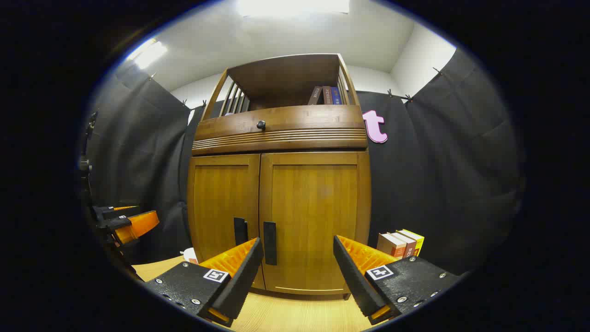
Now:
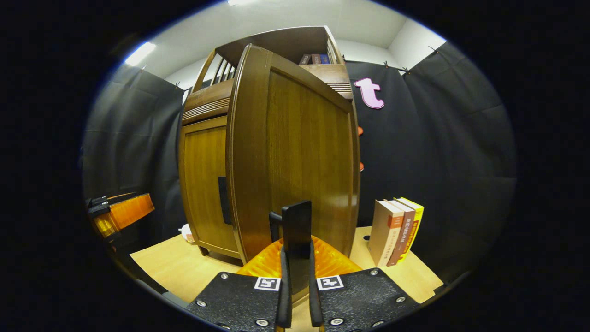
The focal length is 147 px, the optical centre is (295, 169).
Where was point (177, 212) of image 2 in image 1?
[177, 234]
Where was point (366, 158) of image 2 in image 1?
hidden
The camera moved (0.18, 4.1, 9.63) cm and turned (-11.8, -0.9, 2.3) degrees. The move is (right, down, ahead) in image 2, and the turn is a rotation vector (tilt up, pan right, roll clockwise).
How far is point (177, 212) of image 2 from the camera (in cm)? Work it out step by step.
In image 1: (177, 234)
Lens distortion: too large to triangulate
Estimated depth ≈ 80.8 cm
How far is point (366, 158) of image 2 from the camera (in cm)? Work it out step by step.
In image 1: hidden, so can't triangulate
Estimated depth ≈ 74.6 cm
